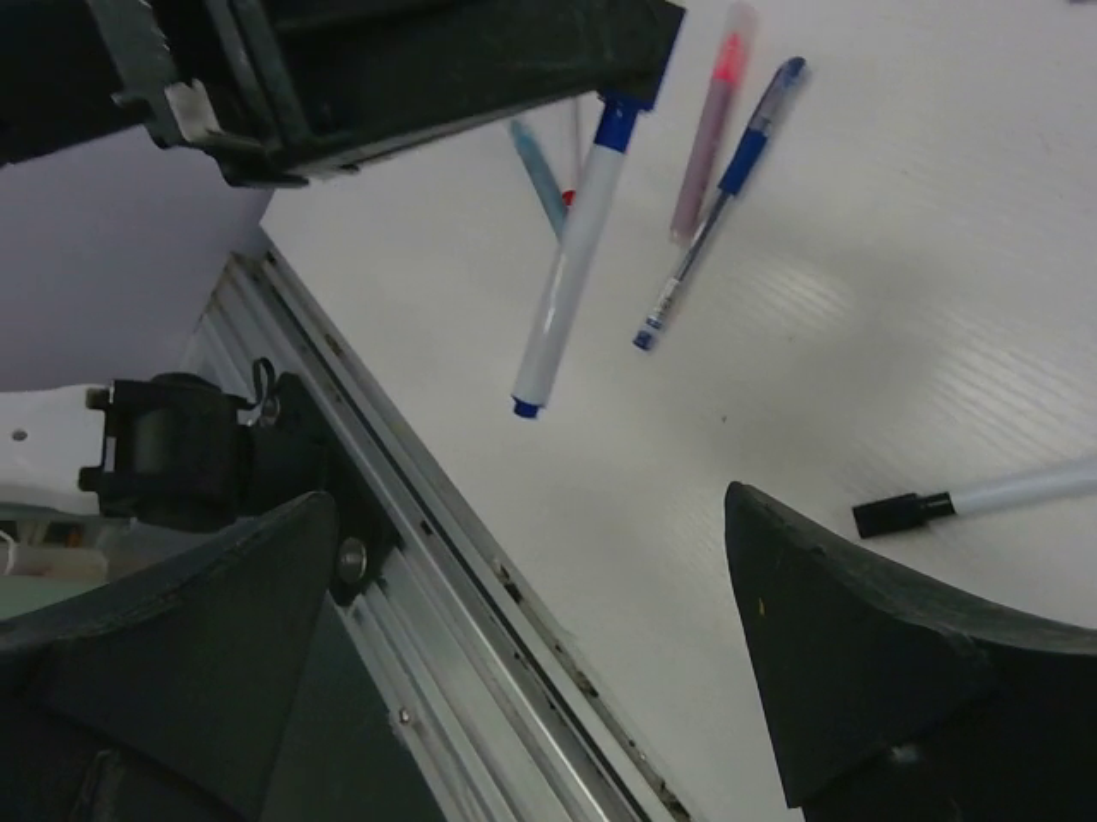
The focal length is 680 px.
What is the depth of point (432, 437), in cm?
43.0
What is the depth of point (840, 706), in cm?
8.8
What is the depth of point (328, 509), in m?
0.143
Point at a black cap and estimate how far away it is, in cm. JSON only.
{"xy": [904, 512], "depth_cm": 24.3}
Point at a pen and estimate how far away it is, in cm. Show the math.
Pixel: (756, 136)
Edge pixels: (643, 348), (798, 56)
Size in the image = sqrt((798 - 643)**2 + (348 - 56)**2) = 331 px
True size ~ 14.9 cm
Depth = focal length * true size / size in the image = 680 * 14.9 / 331 = 30.6 cm
